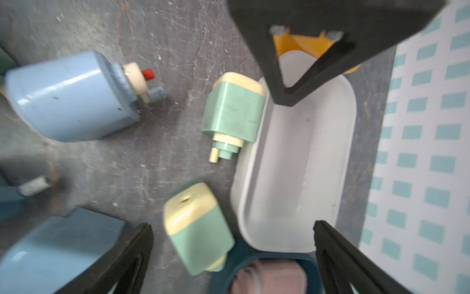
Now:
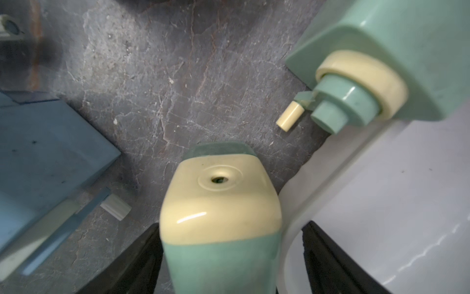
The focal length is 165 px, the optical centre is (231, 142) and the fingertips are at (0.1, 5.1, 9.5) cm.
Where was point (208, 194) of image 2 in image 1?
[183, 208]
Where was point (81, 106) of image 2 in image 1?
[90, 205]
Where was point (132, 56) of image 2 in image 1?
[116, 163]
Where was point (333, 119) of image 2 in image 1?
[226, 155]
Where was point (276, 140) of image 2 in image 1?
[214, 168]
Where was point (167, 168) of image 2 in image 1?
[156, 216]
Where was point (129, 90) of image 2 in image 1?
[119, 181]
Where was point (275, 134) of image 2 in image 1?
[212, 165]
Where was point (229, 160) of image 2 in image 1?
[188, 190]
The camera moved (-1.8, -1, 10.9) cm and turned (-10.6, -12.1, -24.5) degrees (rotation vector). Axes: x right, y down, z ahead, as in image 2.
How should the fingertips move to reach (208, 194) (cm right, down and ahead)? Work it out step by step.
Same point in image 1: (183, 208)
Lens distortion: small, but non-square pixels can throw off triangulation
Depth by eye ≈ 7.5 cm
Right of the camera ≈ -1.0 cm
Down from the camera ≈ 2.2 cm
Offset = (right, down, depth) - fingertips = (-1.0, 2.2, 7.5) - (0.1, 5.1, 9.5) = (-1.1, -2.9, -2.0) cm
If I closed now, would that point be between the fingertips? no
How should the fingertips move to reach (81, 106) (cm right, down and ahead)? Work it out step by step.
Same point in image 1: (90, 205)
Lens distortion: small
Corrected for the turn = (90, 205) rotated by (10.6, 12.1, 24.5) degrees = (138, 120)
Shift in x = 138 - 81 = 57 px
Pixels from centre = 138 - 231 = -93 px
Depth = (focal length · move right - pixels from centre · move ahead) / shift = (165 · (-1.8) - (-93) · 10.9) / 57 = (-297 - (-1013.7)) / 57 = 716.7 / 57 = 12.6 cm
Right of the camera ≈ -11.6 cm
Down from the camera ≈ -2.5 cm
Offset = (right, down, depth) - fingertips = (-11.6, -2.5, 12.6) - (0.1, 5.1, 9.5) = (-11.7, -7.6, 3.1) cm
If I closed now, would that point be between the fingertips? no
